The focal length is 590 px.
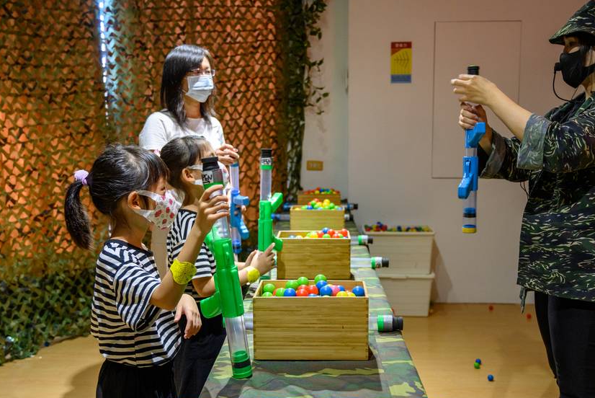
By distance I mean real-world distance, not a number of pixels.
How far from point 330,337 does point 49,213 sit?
296 centimetres

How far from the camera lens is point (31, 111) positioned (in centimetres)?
379

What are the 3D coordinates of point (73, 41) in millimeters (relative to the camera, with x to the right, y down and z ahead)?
(-1473, -1037, 3964)

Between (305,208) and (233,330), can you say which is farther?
(305,208)

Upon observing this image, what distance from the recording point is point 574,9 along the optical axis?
14.7 ft

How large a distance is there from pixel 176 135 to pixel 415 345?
2156mm

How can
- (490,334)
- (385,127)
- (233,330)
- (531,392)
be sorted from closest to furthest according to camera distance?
(233,330) → (531,392) → (490,334) → (385,127)

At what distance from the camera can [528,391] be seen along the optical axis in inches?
120

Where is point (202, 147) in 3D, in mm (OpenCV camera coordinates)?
(-331, -179, 2071)

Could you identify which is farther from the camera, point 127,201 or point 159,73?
point 159,73

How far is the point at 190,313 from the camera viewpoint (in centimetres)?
177

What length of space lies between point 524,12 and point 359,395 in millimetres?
4020

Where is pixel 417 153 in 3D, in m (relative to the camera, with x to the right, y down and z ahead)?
(0.97, -0.37, 4.73)

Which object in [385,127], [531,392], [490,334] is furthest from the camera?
[385,127]

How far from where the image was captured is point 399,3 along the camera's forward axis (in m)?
4.59

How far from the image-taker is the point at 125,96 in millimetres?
4205

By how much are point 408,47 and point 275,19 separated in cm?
107

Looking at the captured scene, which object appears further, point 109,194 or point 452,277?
point 452,277

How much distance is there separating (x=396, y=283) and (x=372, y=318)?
275cm

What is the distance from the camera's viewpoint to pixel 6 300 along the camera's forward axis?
12.2ft

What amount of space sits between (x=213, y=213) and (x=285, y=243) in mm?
890

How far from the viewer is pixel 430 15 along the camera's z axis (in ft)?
15.0

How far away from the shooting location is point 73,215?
164 cm
